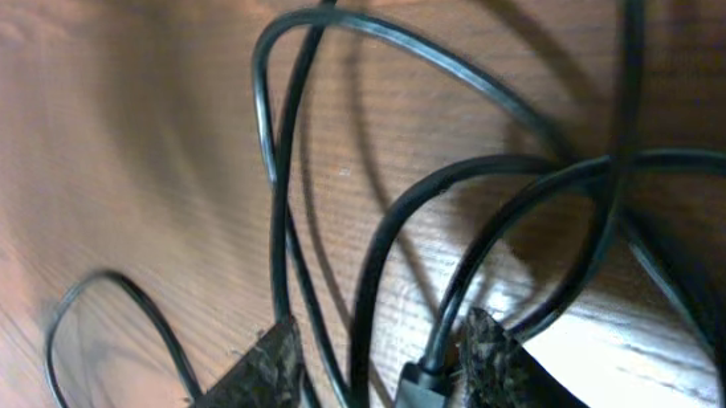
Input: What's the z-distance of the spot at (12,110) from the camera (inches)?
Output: 13.3in.
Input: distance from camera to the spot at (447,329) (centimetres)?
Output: 10.9cm.
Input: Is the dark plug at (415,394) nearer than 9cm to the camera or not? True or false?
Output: False.
